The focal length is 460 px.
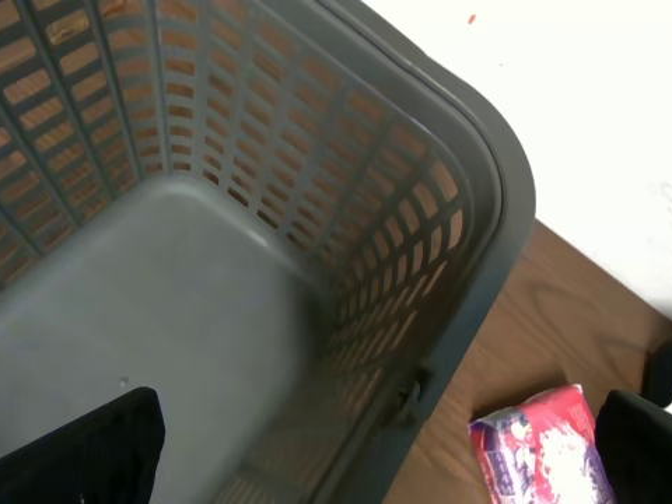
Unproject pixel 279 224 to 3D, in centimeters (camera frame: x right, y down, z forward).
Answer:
(-5.5, -2.7, 45.9)

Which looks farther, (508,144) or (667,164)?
(667,164)

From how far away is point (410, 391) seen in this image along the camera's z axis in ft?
0.63

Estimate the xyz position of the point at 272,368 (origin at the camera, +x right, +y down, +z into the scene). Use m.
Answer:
(-0.059, 0.110, 0.433)

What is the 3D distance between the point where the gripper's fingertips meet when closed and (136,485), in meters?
0.05

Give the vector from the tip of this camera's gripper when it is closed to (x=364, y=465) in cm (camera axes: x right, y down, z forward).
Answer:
(0.4, 5.1, 8.5)

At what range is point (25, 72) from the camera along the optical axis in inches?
11.10

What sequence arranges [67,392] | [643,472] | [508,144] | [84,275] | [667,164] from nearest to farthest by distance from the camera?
[643,472]
[508,144]
[67,392]
[84,275]
[667,164]

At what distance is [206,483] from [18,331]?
195mm

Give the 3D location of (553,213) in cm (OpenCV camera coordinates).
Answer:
(29.7, -5.3, 59.5)

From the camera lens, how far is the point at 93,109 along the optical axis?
13.61 inches

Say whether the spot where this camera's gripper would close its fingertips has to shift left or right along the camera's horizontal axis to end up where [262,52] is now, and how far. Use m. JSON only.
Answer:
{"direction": "left", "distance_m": 0.056}

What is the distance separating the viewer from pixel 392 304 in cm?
31.6

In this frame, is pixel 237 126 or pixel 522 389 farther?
pixel 522 389

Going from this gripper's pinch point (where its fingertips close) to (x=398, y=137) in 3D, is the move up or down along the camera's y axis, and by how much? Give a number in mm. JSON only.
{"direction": "up", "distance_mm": 108}

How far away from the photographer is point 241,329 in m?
0.44

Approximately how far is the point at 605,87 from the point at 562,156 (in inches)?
3.95

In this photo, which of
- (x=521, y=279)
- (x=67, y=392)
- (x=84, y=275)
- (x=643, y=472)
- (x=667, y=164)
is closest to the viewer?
(x=643, y=472)

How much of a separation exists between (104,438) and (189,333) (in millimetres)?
360

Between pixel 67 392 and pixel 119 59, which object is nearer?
pixel 119 59

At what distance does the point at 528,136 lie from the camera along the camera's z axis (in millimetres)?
535

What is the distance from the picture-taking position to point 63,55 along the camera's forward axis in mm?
297

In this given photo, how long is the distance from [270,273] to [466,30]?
1.110 feet

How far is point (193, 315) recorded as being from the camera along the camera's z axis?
432mm

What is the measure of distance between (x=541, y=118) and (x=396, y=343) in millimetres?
389

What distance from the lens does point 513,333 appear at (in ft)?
1.74

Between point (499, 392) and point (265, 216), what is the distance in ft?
1.05
